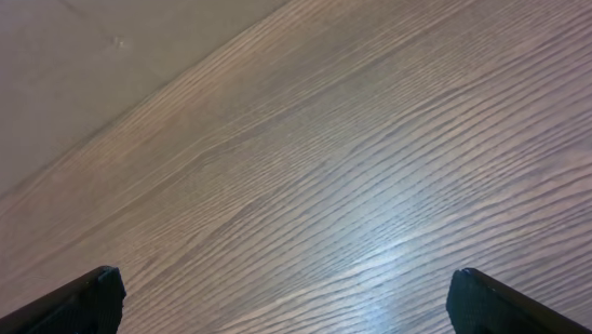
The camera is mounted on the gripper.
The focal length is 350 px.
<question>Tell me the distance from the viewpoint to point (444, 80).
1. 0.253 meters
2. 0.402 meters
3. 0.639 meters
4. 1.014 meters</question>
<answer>2</answer>
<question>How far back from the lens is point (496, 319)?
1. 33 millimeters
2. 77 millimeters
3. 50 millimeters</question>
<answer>2</answer>
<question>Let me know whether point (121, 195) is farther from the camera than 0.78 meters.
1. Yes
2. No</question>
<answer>2</answer>
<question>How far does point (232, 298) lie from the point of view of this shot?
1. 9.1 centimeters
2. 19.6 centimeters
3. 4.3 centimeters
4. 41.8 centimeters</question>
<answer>4</answer>
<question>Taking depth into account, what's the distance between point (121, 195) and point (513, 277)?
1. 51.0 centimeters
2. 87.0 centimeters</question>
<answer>1</answer>
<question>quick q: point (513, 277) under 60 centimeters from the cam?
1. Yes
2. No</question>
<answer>1</answer>
